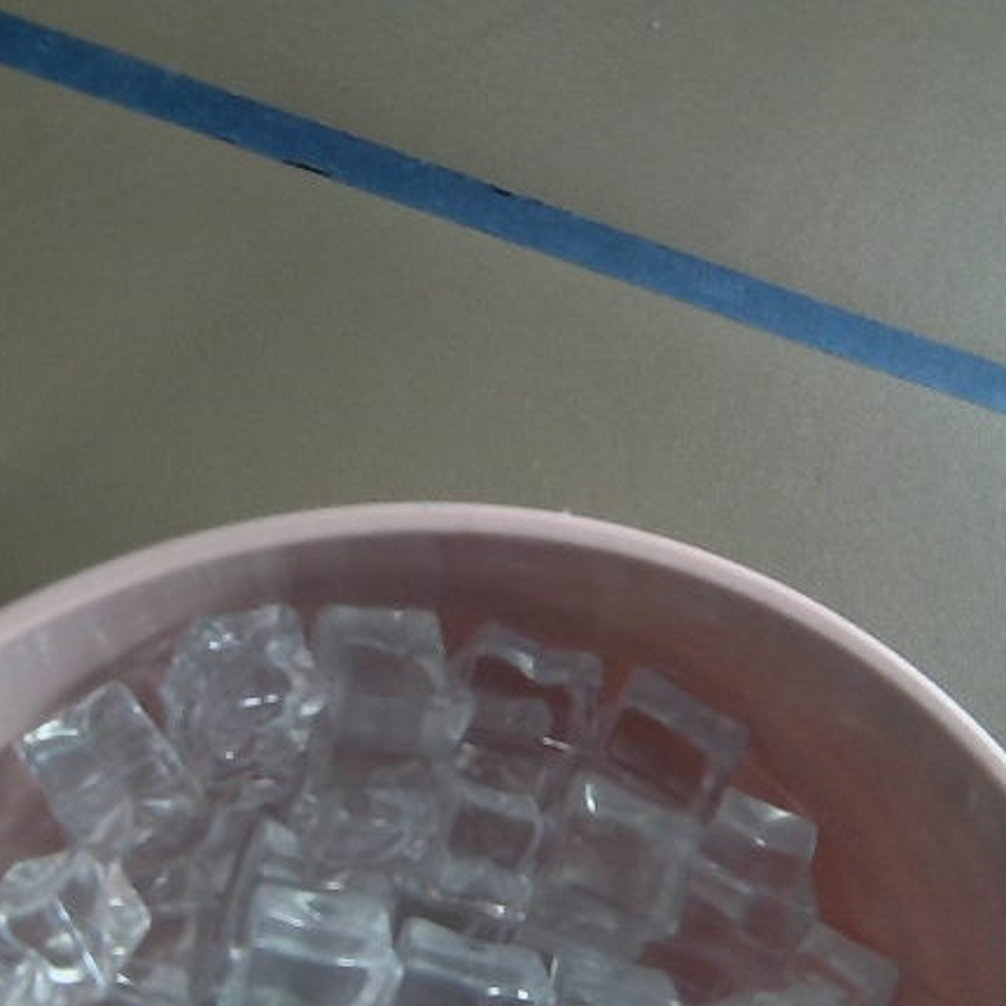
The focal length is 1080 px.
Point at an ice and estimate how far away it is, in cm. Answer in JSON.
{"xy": [241, 689], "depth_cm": 16.7}
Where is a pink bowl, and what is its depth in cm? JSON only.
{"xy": [946, 864], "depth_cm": 16.3}
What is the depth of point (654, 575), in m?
0.14
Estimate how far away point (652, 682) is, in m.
0.18
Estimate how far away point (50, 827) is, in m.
0.17
